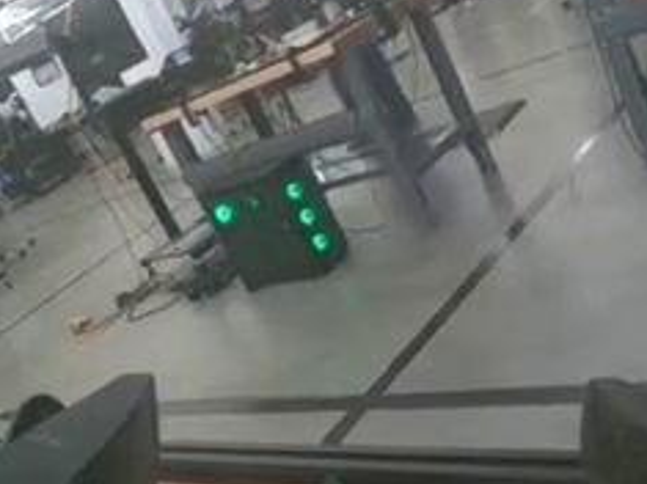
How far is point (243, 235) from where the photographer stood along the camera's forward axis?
9.999ft

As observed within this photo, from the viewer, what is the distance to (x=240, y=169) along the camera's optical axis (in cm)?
299.7

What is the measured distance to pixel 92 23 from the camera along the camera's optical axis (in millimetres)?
3003

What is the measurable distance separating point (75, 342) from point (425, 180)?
54.26 inches

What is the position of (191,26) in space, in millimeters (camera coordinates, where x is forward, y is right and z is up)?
(2949, -439, 713)

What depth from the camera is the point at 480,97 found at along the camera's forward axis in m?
2.80

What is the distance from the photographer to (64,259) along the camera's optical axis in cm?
317.7

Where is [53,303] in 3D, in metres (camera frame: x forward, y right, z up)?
(3.182, -0.979, -0.225)

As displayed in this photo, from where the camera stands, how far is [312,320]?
292.9 centimetres

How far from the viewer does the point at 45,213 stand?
3168 millimetres

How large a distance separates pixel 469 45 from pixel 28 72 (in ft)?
4.94

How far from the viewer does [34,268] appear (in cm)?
318.2

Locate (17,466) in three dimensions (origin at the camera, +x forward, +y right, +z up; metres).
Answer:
(0.074, -0.026, -0.019)

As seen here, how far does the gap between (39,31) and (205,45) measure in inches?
23.25

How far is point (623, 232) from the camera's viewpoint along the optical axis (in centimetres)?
258.4
